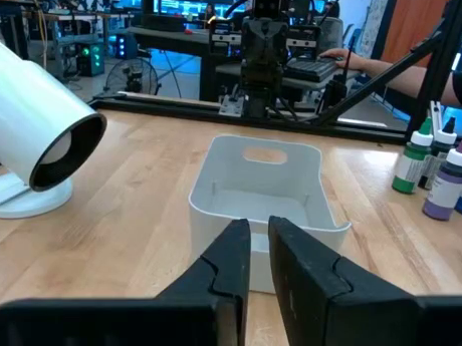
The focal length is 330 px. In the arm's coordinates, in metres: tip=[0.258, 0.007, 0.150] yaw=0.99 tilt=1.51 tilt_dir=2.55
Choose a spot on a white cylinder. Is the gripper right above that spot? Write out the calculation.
White cylinder: pixel (24, 110)
Going straight down, the gripper lands: below the picture
Offset right in the picture ≈ -0.205 m
Offset up in the picture ≈ 0.219 m
Picture right, in the arm's axes = (cos(yaw), sin(yaw)) = (cos(0.99), sin(0.99)) = (0.549, 0.836)
Picture up, in the arm's axes = (-sin(yaw), cos(yaw)) = (-0.836, 0.549)
Move = offset right × picture right + offset up × picture up = -0.205 × (0.549, 0.836) + 0.219 × (-0.836, 0.549) = (-0.296, -0.051) m
New position = tip + move = (0.258, 0.007) + (-0.296, -0.051) = (-0.038, -0.044) m
Distance to move = √((-0.296)² + (-0.051)²) = 0.300 m
Lined up (within 0.02 m)? 0.300 ≥ 0.02, so no
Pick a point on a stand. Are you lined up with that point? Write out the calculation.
Stand: pixel (6, 200)
Going straight down, the gripper lands: below the picture
Offset right in the picture ≈ -0.250 m
Offset up in the picture ≈ 0.235 m
Picture right, in the arm's axes = (cos(yaw), sin(yaw)) = (cos(0.99), sin(0.99)) = (0.549, 0.836)
Picture up, in the arm's axes = (-sin(yaw), cos(yaw)) = (-0.836, 0.549)
Move = offset right × picture right + offset up × picture up = -0.250 × (0.549, 0.836) + 0.235 × (-0.836, 0.549) = (-0.334, -0.080) m
New position = tip + move = (0.258, 0.007) + (-0.334, -0.080) = (-0.076, -0.073) m
Distance to move = √((-0.334)² + (-0.080)²) = 0.343 m
Lined up (within 0.02 m)? 0.343 ≥ 0.02, so no
